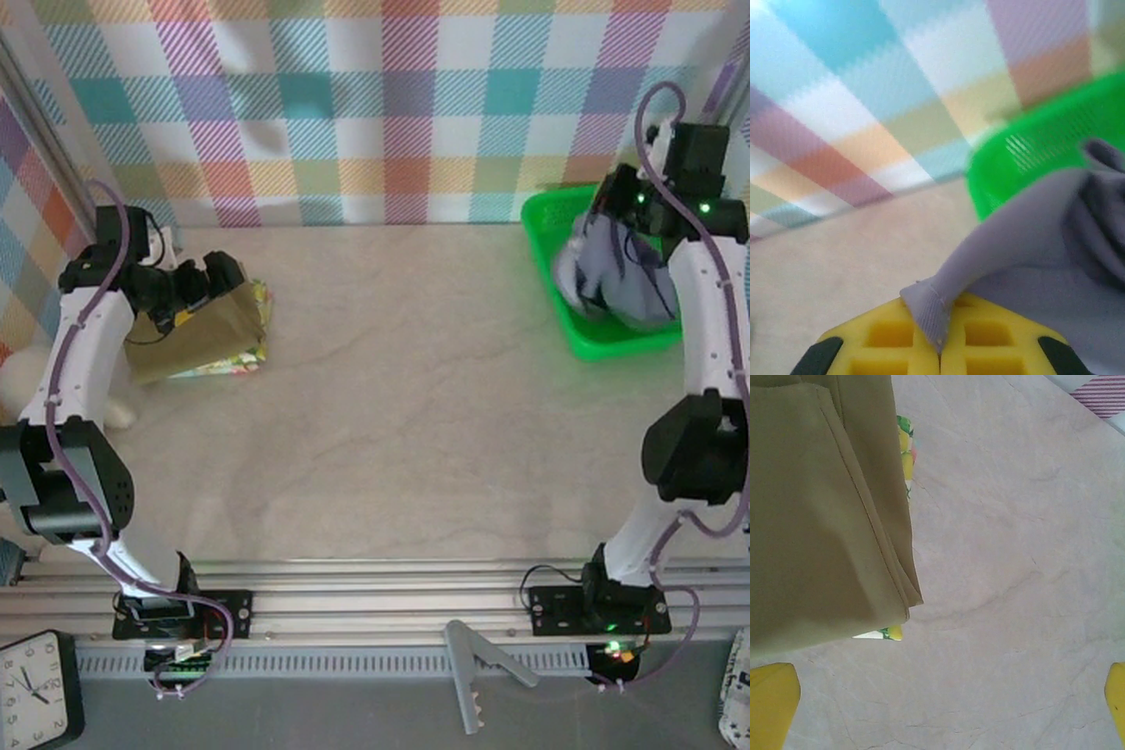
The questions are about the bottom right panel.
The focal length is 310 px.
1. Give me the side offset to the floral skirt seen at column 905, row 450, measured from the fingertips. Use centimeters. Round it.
left 4 centimeters
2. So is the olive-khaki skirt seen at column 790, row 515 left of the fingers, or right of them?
left
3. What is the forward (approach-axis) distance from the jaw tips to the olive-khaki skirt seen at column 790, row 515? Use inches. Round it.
5 inches
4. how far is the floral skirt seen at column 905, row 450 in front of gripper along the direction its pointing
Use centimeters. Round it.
21 centimeters
